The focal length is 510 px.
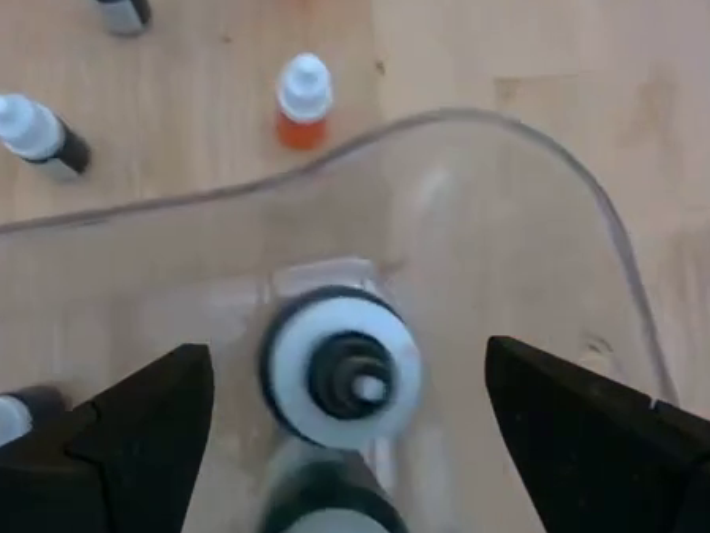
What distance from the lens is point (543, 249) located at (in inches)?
7.87

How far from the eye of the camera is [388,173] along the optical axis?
19.5 cm

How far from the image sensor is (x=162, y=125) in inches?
7.29

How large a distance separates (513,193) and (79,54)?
17.4cm

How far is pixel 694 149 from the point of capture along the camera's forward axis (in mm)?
214

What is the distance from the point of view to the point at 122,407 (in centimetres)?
6.8

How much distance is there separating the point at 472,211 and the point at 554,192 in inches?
1.31

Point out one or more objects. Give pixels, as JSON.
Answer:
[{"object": "white-capped bottle", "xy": [339, 369]}]

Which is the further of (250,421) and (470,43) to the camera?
(470,43)

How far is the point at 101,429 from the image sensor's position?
61 mm

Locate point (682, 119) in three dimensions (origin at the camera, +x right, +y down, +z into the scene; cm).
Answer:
(12.9, -5.8, 21.5)

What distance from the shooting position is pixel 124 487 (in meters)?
0.061

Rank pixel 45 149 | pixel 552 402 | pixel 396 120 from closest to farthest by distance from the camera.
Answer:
1. pixel 552 402
2. pixel 45 149
3. pixel 396 120

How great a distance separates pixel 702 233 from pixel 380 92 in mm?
136

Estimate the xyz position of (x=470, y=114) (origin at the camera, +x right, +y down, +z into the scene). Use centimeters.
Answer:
(4.4, -5.9, 20.2)

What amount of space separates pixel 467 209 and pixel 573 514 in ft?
0.431

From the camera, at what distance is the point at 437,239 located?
0.639 ft

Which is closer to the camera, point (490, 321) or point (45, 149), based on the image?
point (45, 149)
